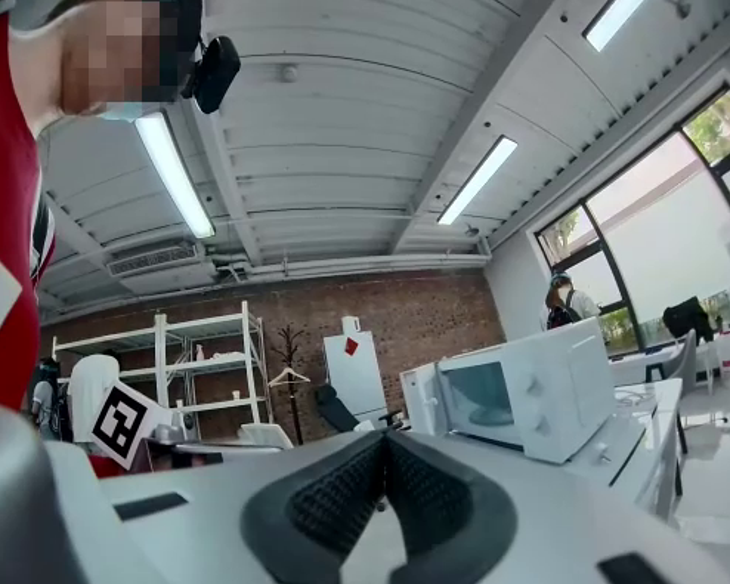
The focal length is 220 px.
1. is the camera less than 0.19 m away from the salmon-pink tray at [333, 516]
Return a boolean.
I don't see any salmon-pink tray in this image.
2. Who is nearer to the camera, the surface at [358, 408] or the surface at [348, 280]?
The surface at [358, 408], by the look of it.
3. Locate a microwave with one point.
[538, 379]
